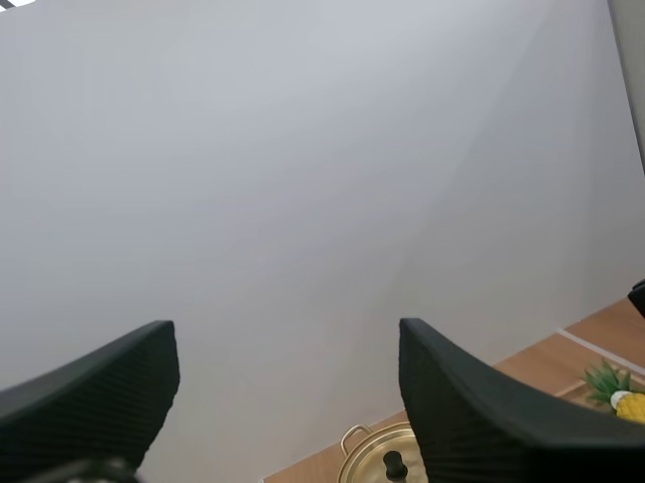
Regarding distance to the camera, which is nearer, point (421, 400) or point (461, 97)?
point (421, 400)

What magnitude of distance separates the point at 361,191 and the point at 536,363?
1.437 ft

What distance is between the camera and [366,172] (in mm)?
615

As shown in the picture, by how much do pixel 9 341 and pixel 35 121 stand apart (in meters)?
0.313

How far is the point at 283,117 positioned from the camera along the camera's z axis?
576 mm

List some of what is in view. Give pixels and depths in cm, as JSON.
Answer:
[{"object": "pot", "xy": [388, 464], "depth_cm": 48.0}]

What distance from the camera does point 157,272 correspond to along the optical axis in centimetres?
57.7

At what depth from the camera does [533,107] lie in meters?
0.654

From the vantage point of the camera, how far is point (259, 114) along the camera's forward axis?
56.8 centimetres

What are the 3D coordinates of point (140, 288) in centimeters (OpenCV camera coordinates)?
(-28.0, 7.4, 57.6)

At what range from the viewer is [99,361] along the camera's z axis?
0.277 feet

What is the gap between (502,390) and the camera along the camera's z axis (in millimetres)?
70

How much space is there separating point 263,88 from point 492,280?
502mm

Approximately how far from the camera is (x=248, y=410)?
64.5cm

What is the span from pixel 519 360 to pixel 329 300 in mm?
375

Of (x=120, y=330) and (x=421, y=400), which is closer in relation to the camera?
(x=421, y=400)

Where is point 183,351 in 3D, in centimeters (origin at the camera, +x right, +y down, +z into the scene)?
(-22.6, 17.6, 60.5)
